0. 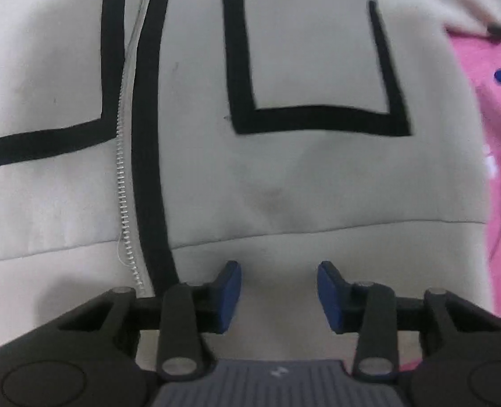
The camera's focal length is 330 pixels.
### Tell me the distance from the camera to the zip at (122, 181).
0.139 m

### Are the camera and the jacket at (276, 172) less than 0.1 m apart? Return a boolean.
False

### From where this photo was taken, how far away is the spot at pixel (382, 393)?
0.052 m

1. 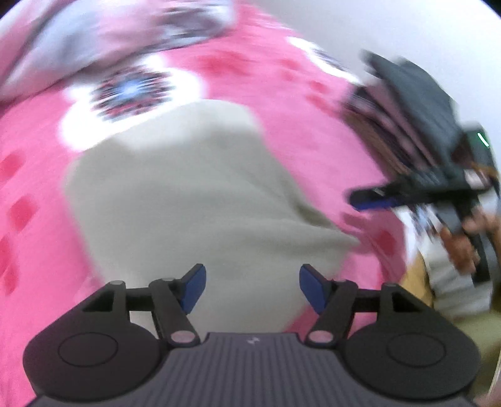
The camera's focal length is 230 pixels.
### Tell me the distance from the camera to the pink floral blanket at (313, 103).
0.365 m

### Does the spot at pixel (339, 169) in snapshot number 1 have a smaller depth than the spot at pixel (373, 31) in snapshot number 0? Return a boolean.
False

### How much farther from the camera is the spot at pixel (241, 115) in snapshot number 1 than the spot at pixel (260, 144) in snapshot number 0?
0.137 m

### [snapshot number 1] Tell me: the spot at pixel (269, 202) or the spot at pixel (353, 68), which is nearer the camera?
The spot at pixel (269, 202)

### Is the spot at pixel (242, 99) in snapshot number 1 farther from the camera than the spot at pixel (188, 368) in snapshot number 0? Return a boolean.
True

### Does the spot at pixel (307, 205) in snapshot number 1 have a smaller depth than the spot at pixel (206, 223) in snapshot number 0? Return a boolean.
False

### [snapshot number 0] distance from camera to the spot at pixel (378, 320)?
0.079 m

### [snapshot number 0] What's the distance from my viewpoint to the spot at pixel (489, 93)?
0.259 m

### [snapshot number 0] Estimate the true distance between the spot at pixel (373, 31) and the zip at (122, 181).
0.177 m

